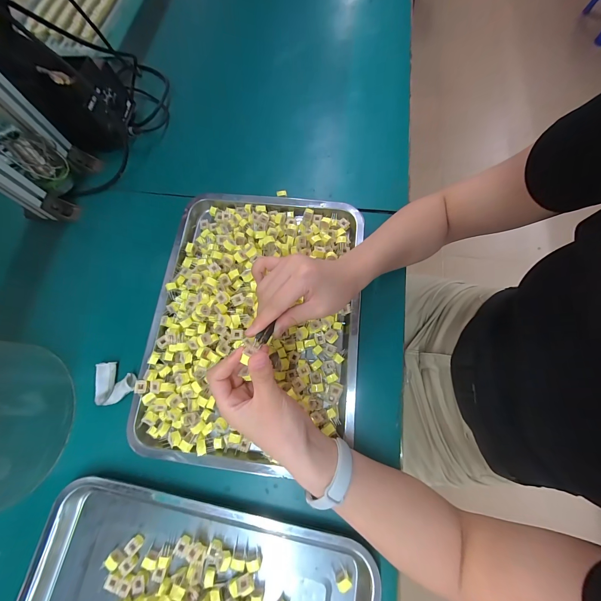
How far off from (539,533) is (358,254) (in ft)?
1.040

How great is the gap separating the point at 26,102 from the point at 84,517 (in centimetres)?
59.2

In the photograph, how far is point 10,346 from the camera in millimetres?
386

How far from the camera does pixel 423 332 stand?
531mm

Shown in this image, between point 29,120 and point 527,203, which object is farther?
point 29,120

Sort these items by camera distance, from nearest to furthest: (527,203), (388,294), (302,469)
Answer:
(302,469) → (527,203) → (388,294)

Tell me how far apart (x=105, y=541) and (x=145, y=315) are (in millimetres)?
473

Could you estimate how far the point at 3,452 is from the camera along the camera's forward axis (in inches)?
12.43

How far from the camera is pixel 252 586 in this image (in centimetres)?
30.3

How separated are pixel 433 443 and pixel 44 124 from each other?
0.845m

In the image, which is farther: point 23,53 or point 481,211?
point 23,53

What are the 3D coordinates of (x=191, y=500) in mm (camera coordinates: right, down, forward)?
(-131, 241, 327)

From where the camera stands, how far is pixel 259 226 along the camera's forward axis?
420 millimetres

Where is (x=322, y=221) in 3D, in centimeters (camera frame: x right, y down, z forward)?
(3.4, -12.2, 41.9)

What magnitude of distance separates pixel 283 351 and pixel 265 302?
12.3cm

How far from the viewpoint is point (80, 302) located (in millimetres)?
634

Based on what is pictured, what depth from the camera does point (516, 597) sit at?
0.230 metres

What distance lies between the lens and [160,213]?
1.886ft

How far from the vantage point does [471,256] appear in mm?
525

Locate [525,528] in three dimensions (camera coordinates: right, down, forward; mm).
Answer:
(218, 220, 262)

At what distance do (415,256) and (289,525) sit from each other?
373 millimetres

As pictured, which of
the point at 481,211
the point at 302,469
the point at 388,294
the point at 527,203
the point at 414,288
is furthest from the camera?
the point at 414,288
